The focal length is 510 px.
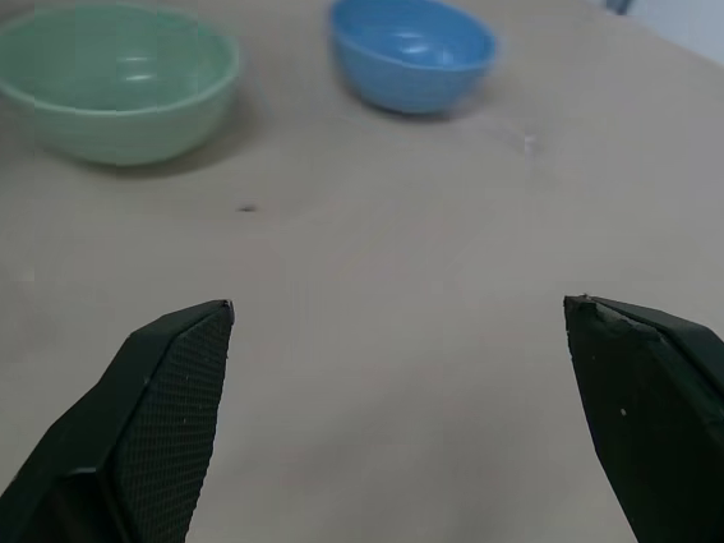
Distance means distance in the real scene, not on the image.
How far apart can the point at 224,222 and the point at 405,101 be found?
0.518 ft

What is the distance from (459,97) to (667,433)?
322 millimetres

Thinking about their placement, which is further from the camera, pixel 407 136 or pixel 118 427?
pixel 407 136

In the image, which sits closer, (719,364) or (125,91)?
(719,364)

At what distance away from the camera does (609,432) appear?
8.4 cm

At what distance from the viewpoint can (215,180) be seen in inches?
11.40

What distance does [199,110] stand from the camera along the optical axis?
264 millimetres

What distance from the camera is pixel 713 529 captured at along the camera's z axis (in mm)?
62

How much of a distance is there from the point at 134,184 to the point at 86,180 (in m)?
0.03

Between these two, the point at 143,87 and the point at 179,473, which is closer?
the point at 179,473

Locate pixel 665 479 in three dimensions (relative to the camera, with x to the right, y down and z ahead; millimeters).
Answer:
(41, 28, 69)

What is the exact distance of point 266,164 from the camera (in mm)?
308

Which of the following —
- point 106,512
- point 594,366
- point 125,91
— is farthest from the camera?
point 125,91

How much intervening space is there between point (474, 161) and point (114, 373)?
323 millimetres

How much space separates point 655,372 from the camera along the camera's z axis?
2.78 inches

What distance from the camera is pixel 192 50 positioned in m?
0.32

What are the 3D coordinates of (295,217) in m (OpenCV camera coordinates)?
(-0.037, -0.030, 0.283)

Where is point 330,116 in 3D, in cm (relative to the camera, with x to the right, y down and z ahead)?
(-2.3, -11.0, 35.6)

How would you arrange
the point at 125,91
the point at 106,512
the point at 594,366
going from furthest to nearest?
the point at 125,91 → the point at 594,366 → the point at 106,512

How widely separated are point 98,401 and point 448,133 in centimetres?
34.6

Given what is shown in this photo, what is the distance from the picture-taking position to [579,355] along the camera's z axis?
9.6cm

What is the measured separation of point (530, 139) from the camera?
1.281 ft
